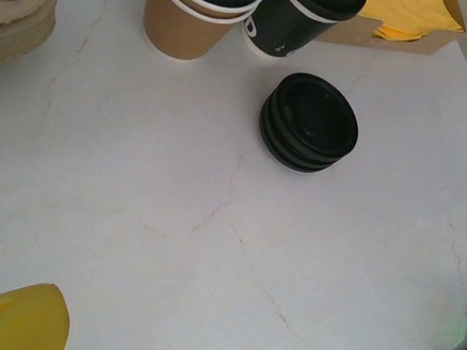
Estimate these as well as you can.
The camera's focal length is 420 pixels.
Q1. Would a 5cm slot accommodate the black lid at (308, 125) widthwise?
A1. No.

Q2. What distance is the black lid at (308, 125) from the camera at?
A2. 39.3cm.

